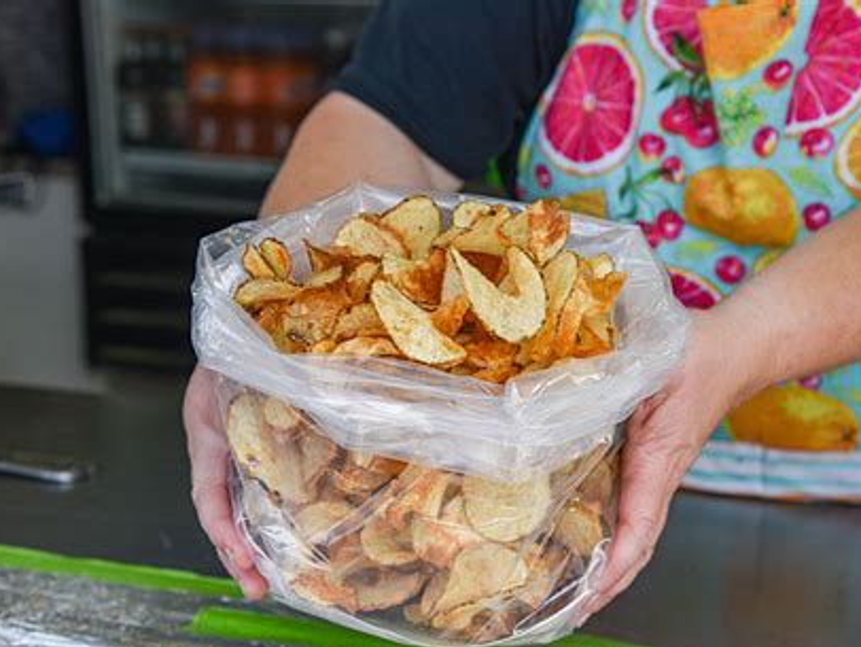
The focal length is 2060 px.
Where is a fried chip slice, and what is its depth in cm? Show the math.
Location: (264, 452)
Edges: (232, 401), (300, 501)
Apparent size = √((300 − 232)² + (501 − 401)²) = 121 px
Physical size ≈ 6.0 cm
Depth = focal length × physical size ÷ apparent size = 2060 × 6.0 ÷ 121 = 102.1 cm
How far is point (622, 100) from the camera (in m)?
1.455
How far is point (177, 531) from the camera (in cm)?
134.8
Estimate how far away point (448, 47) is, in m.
1.460
